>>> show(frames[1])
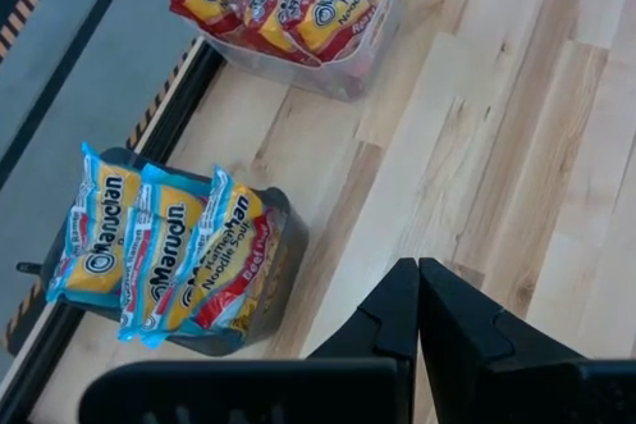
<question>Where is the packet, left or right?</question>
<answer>left</answer>
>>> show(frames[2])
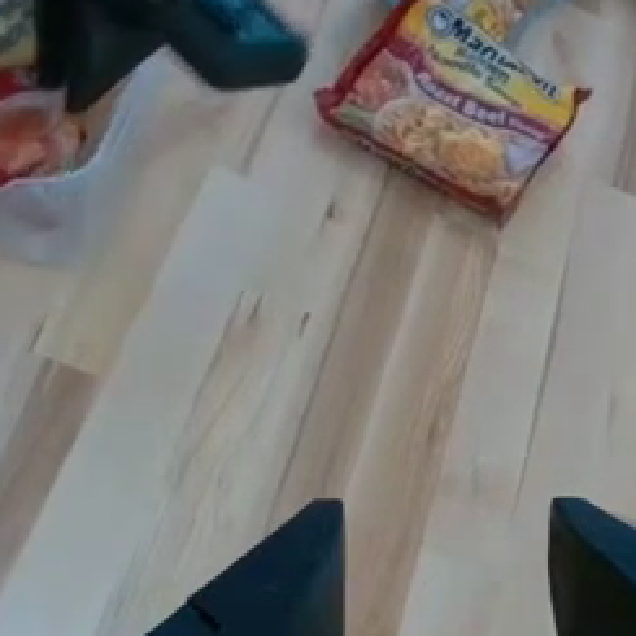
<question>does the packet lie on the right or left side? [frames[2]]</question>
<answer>right</answer>
